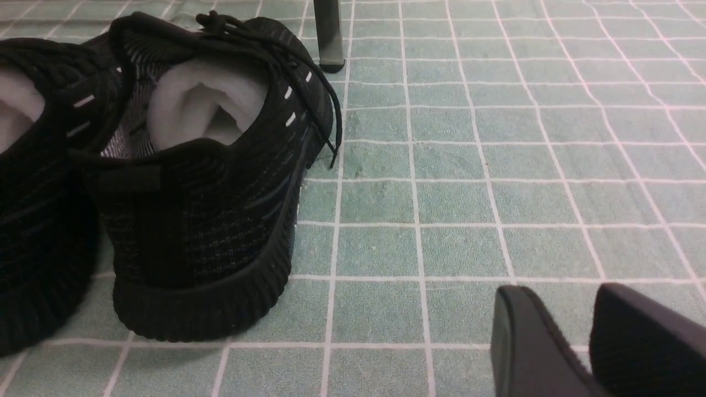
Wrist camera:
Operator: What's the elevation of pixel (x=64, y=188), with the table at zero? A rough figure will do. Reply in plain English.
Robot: Pixel (x=64, y=188) is 5 centimeters above the table.
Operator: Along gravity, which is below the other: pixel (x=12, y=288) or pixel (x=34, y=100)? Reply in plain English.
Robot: The one that's lower is pixel (x=12, y=288).
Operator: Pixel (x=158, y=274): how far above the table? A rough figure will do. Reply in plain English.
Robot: Measured up from the table, pixel (x=158, y=274) is at 5 centimeters.
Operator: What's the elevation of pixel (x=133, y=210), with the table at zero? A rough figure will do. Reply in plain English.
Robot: Measured up from the table, pixel (x=133, y=210) is at 8 centimeters.
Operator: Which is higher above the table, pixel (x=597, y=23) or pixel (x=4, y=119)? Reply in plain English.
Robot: Of pixel (x=597, y=23) and pixel (x=4, y=119), pixel (x=4, y=119) is higher.
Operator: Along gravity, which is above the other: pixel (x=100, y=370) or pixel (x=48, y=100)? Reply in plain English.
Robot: The one that's higher is pixel (x=48, y=100).
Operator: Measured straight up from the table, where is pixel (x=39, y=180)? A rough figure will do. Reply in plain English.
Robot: Measured up from the table, pixel (x=39, y=180) is at 6 centimeters.
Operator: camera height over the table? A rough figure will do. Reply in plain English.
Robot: The camera is 22 centimeters above the table.
